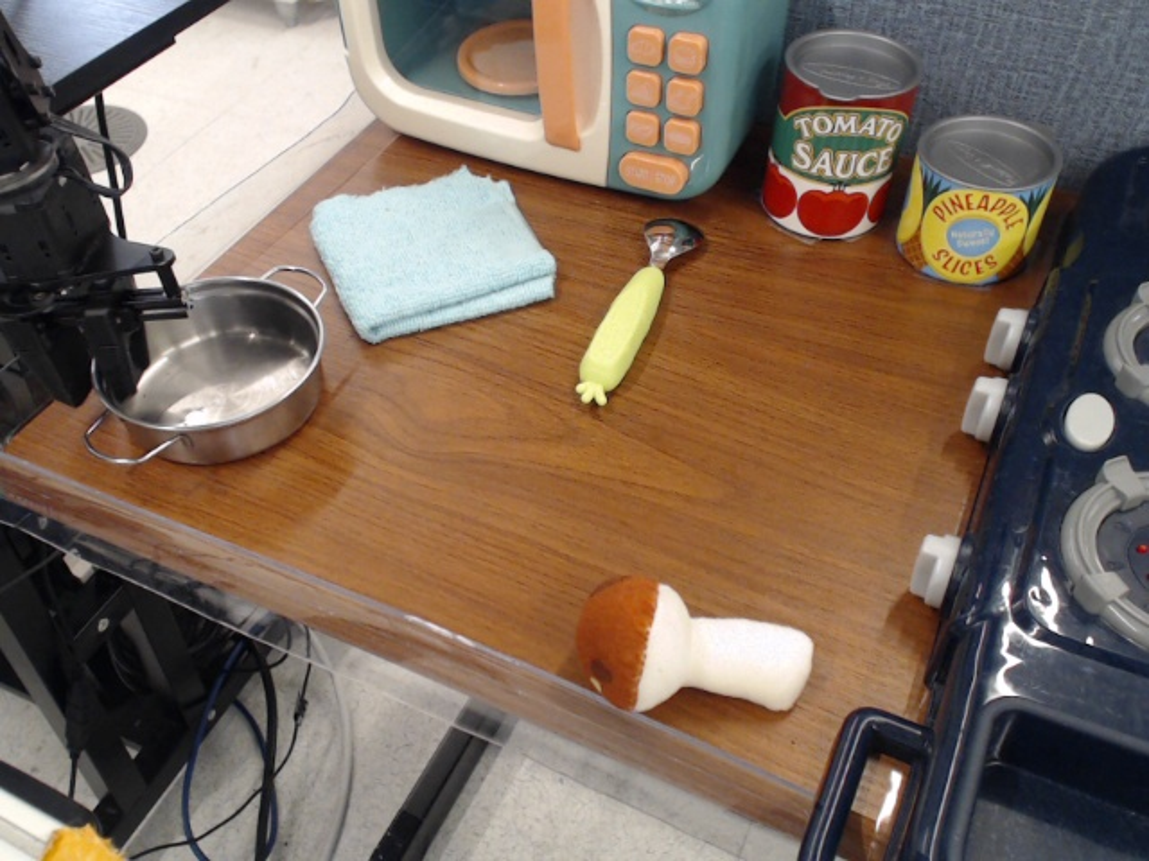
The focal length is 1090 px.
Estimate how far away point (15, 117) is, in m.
0.40
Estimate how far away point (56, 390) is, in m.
0.47
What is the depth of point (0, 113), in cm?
39.3
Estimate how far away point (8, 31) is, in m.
0.39
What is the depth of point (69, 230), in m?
0.44
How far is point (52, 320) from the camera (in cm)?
45.8
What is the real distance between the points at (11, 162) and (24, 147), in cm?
0.7
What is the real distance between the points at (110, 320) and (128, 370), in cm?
2.7
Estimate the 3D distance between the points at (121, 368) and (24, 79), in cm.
12.2
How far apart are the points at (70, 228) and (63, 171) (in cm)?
2.3
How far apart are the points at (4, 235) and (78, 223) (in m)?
0.03
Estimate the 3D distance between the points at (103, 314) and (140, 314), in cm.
1.6
